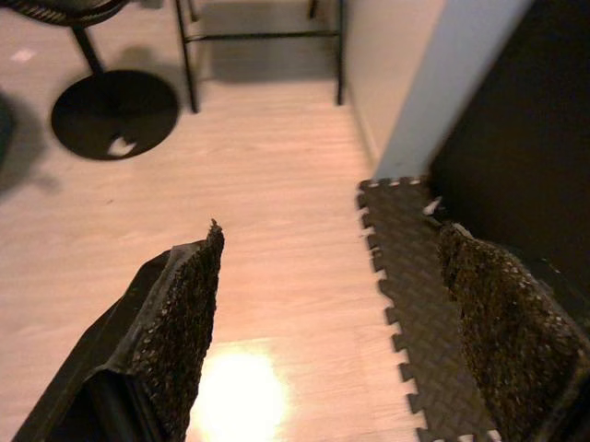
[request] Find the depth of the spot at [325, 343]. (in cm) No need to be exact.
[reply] Somewhere near 76 centimeters.
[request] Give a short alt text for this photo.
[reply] An open gripper with dark, rough-textured fingers above a pale floor, with metal legs in the background.
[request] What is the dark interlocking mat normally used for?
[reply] Cushioning or protecting a floor
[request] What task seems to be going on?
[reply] No clear task; the gripper is open and empty
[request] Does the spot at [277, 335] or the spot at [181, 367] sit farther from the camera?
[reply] Probably the spot at [277, 335].
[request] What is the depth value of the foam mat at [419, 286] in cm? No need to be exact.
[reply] The camera is 81 centimeters from the foam mat at [419, 286].
